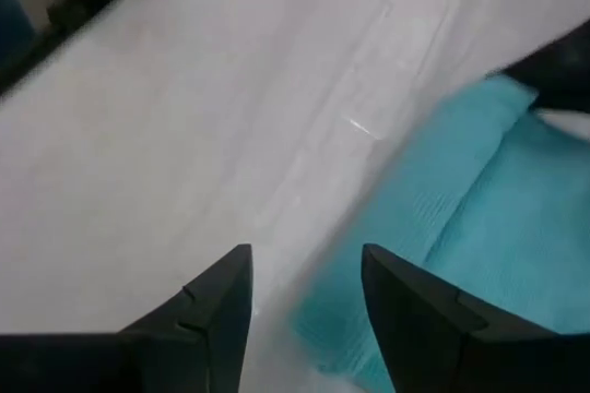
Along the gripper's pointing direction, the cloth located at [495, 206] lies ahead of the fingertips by 0.089 meters.
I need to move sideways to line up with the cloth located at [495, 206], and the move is 0.115 meters right.
